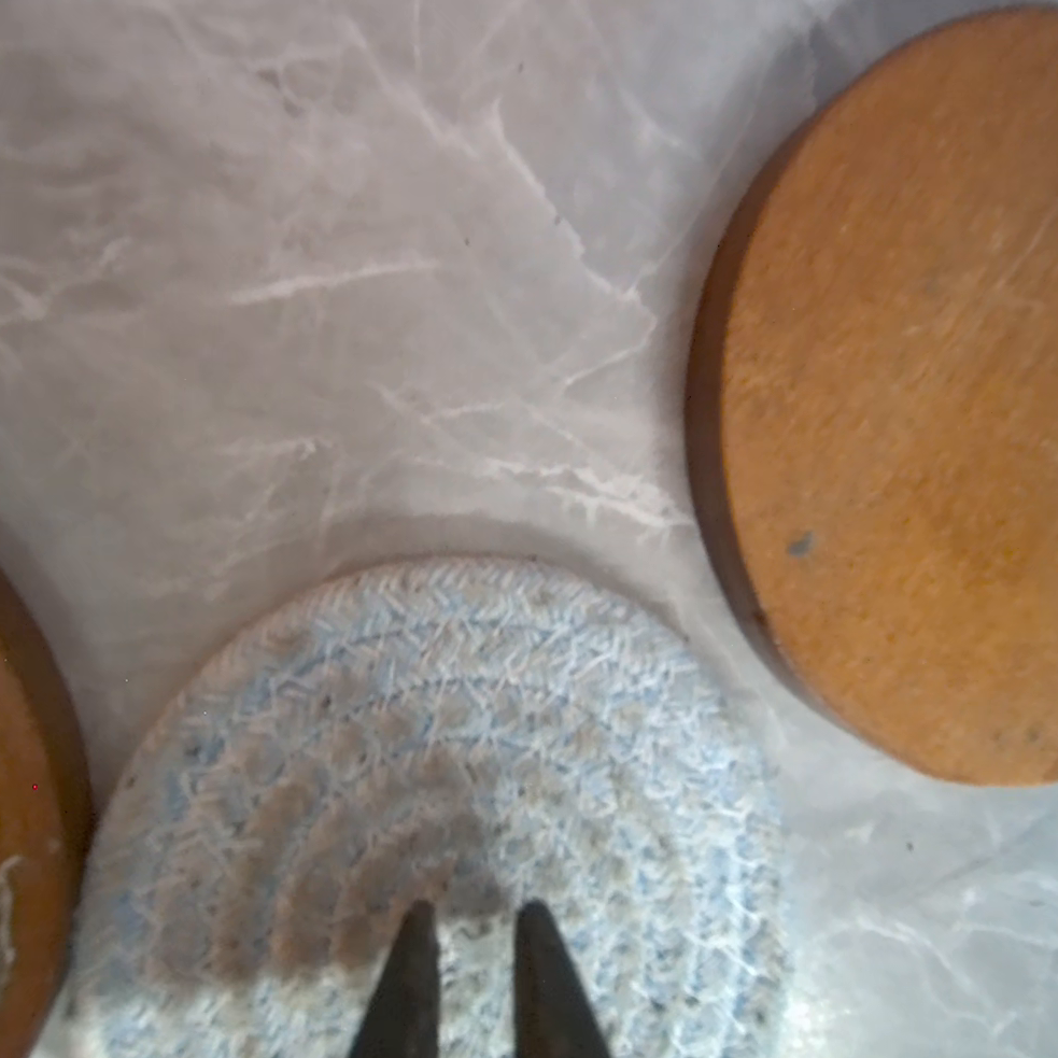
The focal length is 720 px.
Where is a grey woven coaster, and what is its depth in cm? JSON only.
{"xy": [457, 732], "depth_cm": 10.1}
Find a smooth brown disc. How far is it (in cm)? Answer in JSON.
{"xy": [1011, 405], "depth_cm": 11.0}
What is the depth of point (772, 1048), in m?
0.11
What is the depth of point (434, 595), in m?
0.10
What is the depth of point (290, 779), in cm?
9.6
